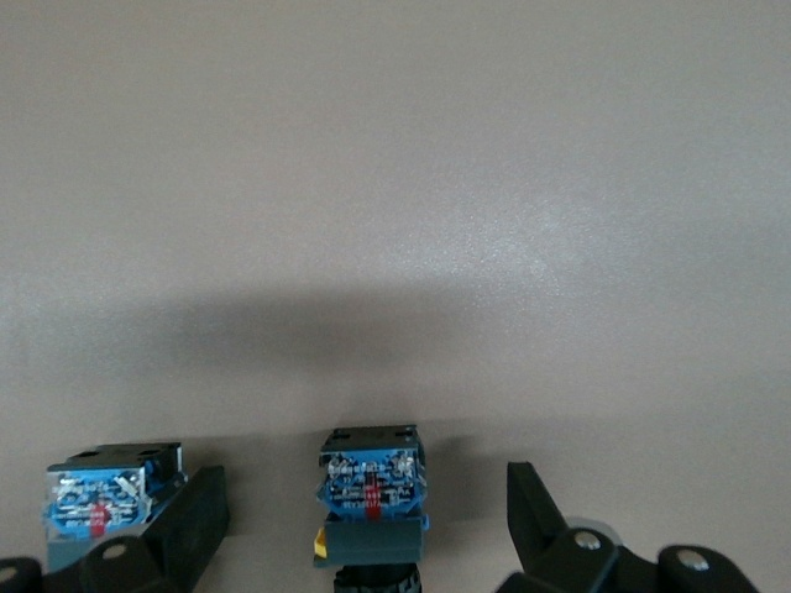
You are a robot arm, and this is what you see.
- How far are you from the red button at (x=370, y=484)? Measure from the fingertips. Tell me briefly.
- 5 mm.
